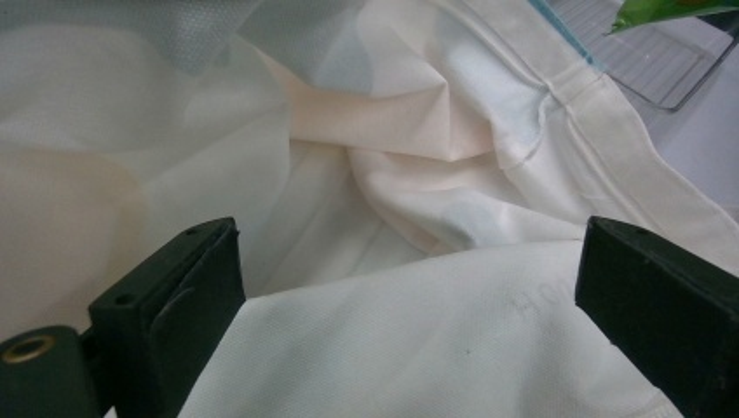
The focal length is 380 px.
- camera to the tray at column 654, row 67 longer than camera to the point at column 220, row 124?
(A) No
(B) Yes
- B
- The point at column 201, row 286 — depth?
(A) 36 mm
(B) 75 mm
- B
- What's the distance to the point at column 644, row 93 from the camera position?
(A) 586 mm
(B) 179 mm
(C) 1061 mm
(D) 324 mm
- D
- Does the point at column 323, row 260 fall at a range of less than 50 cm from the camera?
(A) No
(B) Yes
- B
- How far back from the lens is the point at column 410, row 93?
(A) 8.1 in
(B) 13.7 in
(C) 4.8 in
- A
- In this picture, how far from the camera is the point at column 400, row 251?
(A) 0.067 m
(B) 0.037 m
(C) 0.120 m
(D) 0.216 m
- D
